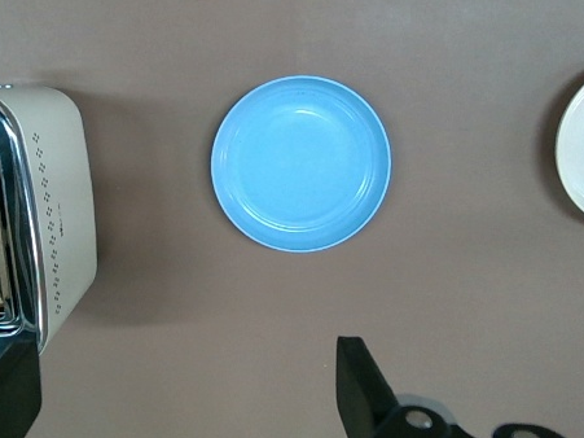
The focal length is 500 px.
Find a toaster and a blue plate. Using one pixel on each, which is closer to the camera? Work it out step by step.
Toaster: at (7, 143), depth ≈ 40.1 cm
Blue plate: at (301, 162), depth ≈ 57.1 cm
Depths: 40.1 < 57.1
Answer: toaster
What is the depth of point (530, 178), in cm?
57.6
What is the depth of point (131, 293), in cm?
61.0
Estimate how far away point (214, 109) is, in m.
0.574
